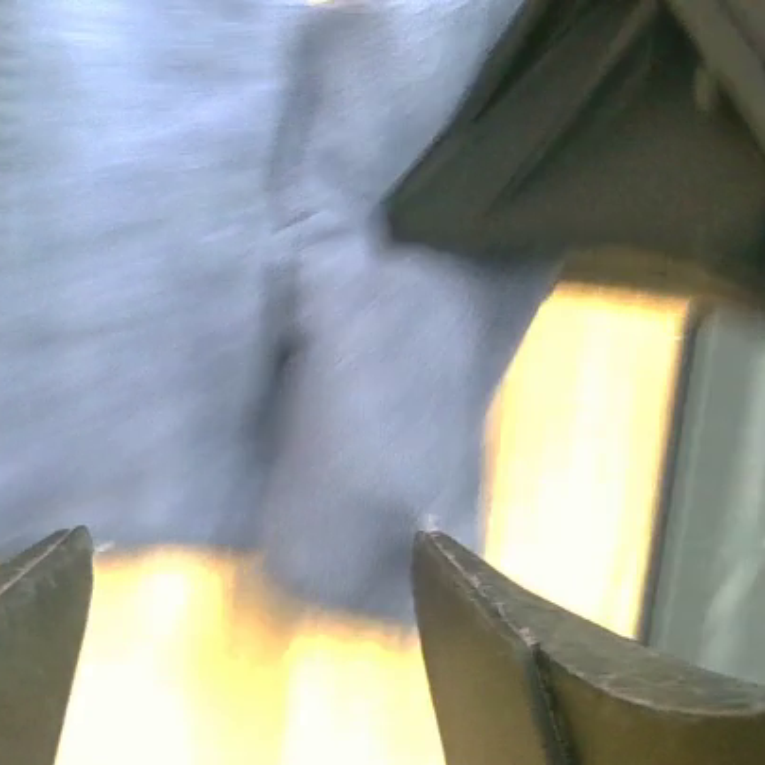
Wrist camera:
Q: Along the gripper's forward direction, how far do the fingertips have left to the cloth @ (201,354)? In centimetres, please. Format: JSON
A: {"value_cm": 5.7}
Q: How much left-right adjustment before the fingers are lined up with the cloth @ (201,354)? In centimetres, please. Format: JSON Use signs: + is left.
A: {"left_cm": 1.4}
